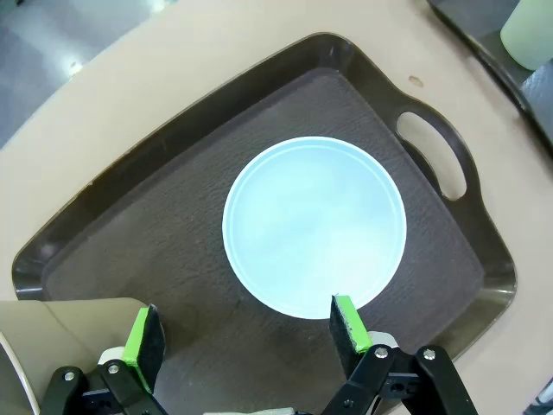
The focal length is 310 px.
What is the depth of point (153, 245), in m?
0.243
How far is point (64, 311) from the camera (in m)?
0.132
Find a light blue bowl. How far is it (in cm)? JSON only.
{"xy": [313, 225], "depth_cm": 18.9}
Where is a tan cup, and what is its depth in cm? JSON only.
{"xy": [52, 338], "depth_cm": 10.3}
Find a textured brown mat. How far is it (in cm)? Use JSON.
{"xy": [165, 234], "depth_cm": 24.4}
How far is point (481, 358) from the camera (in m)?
0.217
